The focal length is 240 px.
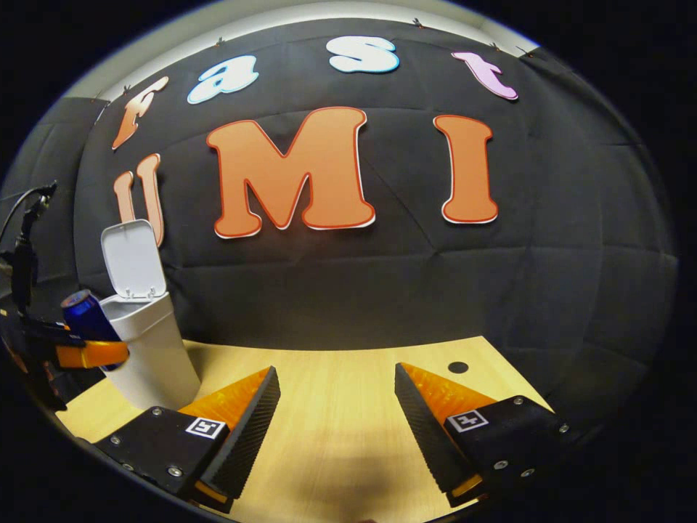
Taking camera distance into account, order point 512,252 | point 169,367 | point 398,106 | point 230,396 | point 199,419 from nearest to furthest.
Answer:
point 199,419 < point 230,396 < point 169,367 < point 398,106 < point 512,252

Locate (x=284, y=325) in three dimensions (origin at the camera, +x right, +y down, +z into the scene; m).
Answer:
(-0.163, 0.187, 0.561)

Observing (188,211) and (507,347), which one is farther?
(507,347)

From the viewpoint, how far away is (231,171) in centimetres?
42.4

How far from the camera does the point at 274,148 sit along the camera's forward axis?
0.41 meters

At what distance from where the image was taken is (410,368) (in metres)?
0.13

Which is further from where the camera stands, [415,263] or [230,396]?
[415,263]

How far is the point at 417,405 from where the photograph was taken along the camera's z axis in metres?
0.09

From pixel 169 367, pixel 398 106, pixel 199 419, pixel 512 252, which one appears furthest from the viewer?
pixel 512 252

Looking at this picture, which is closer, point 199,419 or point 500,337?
point 199,419

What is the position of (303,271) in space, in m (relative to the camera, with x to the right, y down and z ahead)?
(-0.100, 0.025, 0.510)

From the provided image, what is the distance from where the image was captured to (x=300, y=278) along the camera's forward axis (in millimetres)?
515

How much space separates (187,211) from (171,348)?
360 millimetres

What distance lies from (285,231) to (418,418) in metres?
0.45

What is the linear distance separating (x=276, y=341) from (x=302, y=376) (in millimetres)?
146

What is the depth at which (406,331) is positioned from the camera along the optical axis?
0.57 meters

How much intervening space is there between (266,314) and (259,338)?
0.10 meters

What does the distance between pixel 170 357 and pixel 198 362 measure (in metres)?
0.22

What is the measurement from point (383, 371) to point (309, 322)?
0.23 m

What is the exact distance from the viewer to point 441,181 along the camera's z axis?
0.45 m

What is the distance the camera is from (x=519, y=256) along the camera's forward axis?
505 millimetres

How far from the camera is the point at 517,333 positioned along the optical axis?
1.889 ft

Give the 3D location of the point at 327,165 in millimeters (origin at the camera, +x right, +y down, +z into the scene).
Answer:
(-39, -217, 431)
